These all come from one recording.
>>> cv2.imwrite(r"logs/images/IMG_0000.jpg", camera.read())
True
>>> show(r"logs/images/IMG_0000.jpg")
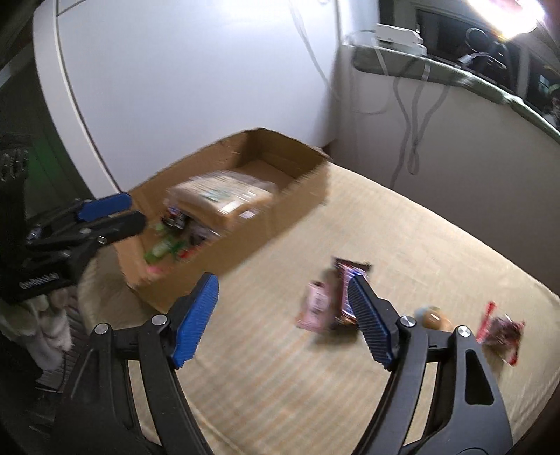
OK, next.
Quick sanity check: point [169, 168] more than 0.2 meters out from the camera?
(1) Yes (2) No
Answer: (1)
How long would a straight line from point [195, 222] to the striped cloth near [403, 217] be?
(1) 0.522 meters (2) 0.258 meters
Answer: (2)
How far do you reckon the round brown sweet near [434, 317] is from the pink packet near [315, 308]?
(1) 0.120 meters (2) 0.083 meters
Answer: (1)
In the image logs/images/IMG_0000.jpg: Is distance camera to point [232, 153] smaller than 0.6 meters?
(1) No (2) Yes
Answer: (2)
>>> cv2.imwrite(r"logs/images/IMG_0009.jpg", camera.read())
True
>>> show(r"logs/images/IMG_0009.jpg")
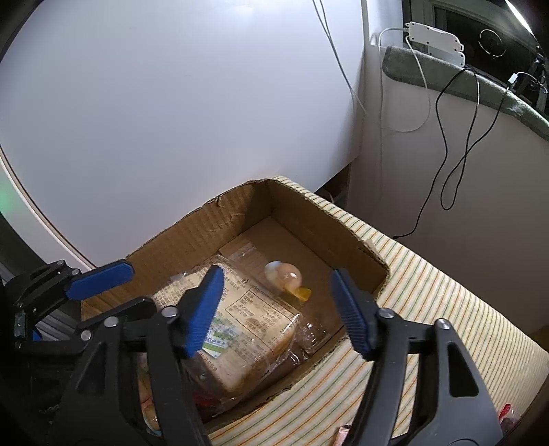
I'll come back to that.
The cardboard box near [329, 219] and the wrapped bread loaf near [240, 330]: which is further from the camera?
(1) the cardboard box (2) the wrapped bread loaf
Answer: (1)
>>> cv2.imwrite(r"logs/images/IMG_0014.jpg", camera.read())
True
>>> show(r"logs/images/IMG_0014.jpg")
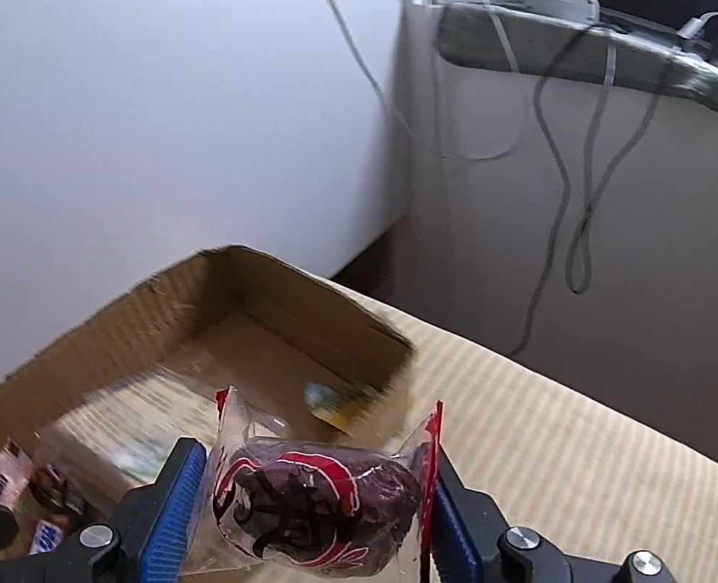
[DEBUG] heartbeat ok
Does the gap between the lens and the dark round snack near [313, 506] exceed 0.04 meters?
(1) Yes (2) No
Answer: (1)
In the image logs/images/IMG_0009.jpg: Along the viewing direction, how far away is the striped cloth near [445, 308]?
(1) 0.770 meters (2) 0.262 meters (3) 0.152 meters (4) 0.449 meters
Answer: (3)
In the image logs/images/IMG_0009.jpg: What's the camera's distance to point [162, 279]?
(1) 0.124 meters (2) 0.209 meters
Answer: (2)
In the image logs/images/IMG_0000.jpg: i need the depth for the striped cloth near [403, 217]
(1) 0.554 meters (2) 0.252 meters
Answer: (2)
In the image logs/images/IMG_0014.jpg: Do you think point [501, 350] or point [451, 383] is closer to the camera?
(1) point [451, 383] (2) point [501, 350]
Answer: (1)
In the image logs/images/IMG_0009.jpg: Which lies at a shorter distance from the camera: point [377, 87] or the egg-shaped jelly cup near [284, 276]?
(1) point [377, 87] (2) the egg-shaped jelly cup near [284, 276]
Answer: (2)
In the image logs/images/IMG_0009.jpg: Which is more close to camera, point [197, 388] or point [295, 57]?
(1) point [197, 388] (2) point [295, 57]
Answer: (1)
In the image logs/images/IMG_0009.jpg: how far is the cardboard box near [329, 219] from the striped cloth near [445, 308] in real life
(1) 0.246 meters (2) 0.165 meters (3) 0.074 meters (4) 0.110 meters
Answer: (2)
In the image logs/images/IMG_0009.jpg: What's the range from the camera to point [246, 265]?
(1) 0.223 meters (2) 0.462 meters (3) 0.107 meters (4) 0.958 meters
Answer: (1)
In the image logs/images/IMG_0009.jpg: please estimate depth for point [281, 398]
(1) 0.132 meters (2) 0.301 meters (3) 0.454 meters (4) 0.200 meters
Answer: (1)
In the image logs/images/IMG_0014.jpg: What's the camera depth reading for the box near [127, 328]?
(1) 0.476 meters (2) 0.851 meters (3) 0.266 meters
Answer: (3)
